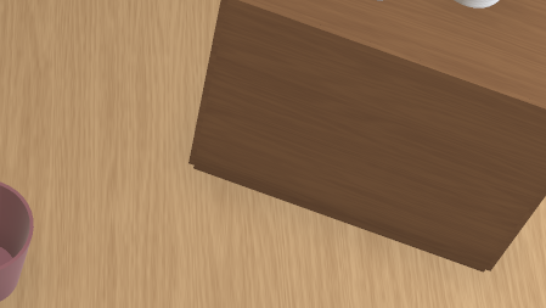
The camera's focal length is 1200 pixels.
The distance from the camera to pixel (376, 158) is 101.2 cm.
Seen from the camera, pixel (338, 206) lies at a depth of 109.2 cm.
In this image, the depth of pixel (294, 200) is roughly 110.6 cm.
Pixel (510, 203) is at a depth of 100.6 cm.
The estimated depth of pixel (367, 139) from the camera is 99.3 cm.
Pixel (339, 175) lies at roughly 105.0 cm from the camera.
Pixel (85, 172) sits 109.5 cm from the camera.
